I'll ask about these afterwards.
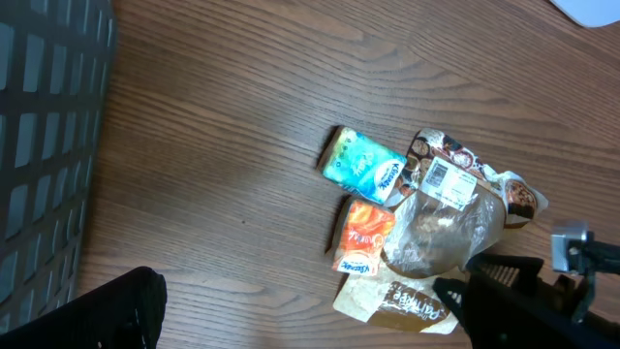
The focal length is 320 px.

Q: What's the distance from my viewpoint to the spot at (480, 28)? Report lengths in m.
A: 0.332
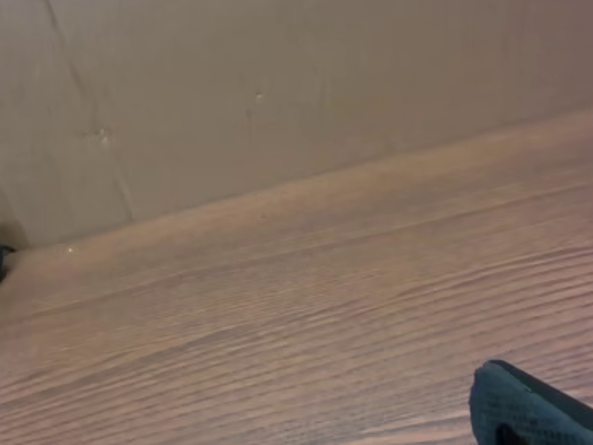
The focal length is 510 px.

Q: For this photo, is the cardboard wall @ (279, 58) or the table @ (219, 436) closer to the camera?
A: table
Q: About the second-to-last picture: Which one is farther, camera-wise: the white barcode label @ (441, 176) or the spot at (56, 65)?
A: white barcode label @ (441, 176)
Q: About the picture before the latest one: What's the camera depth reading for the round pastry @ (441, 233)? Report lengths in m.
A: 0.347
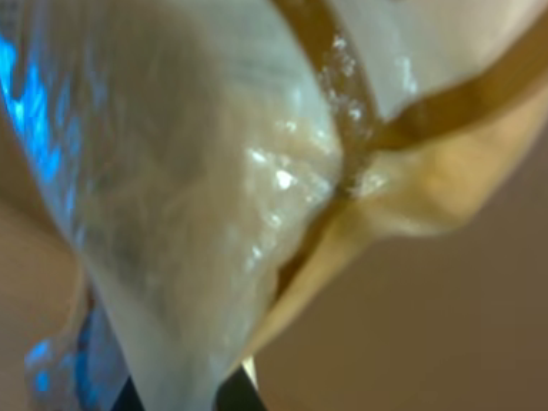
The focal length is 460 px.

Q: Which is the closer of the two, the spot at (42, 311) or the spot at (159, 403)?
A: spot at (159, 403)
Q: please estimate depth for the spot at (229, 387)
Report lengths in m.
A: 0.070
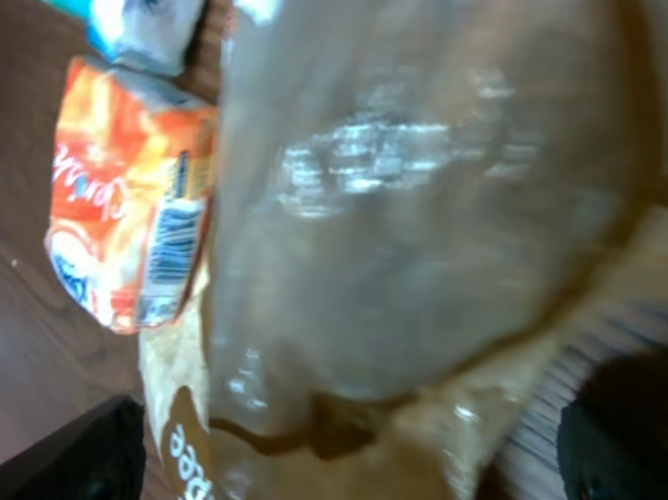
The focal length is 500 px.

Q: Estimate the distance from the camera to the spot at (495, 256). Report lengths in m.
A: 0.085
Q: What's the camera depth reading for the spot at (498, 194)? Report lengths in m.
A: 0.083
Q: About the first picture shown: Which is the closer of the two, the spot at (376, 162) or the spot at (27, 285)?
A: spot at (27, 285)
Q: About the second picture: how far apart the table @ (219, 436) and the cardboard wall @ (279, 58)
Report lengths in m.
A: 0.402
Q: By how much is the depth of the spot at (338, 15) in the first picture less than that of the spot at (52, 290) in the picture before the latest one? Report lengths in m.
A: 0.091
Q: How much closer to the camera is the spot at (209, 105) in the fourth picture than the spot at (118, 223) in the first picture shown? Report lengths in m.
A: 0.158
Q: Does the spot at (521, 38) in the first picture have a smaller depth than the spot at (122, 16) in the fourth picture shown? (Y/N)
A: N
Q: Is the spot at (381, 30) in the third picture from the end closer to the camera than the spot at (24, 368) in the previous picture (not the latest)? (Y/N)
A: N
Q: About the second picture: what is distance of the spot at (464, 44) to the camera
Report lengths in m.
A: 0.584
